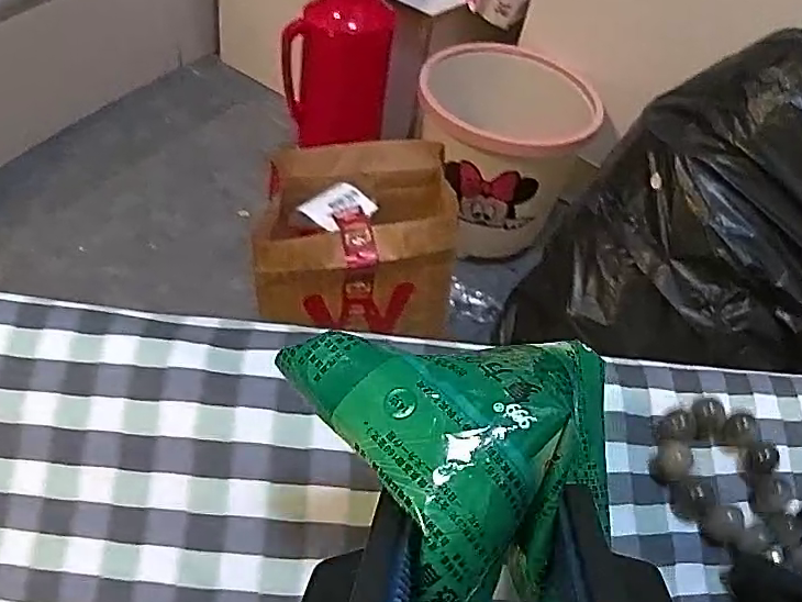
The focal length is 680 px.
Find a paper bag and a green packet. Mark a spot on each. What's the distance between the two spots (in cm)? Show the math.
Paper bag: pixel (377, 277), depth: about 61.9 cm
Green packet: pixel (481, 441), depth: about 10.3 cm
Gap across the image: about 11.9 cm
Depth gap = 61.9 - 10.3 = 51.6 cm
Total distance = sqrt(gap across the image^2 + depth gap^2) = sqrt(11.9^2 + 51.6^2) = 53.0 cm
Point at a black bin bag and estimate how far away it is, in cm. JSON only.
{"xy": [756, 227], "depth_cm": 65.7}
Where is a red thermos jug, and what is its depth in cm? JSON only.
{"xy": [346, 29], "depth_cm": 73.8}
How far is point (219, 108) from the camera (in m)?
1.046
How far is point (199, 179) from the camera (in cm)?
93.9
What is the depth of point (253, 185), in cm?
95.3
